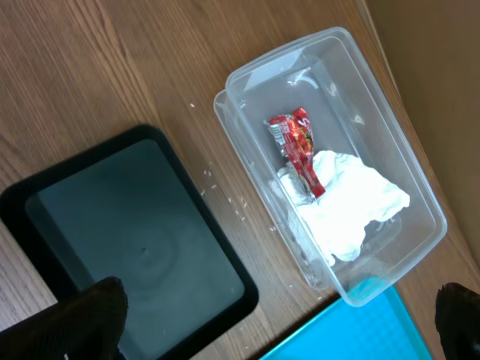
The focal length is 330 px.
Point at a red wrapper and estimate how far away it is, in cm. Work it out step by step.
Location: (289, 126)
Edge pixels: (286, 114), (314, 195)
Size in pixels = √((314 − 286)² + (195 − 114)²) = 86 px
True size ≈ 12.5 cm
Distance from the camera = focal length × true size / size in pixels = 330 × 12.5 / 86 = 48.0 cm
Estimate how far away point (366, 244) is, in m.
0.514
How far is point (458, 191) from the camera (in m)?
0.562
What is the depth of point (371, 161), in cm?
51.1
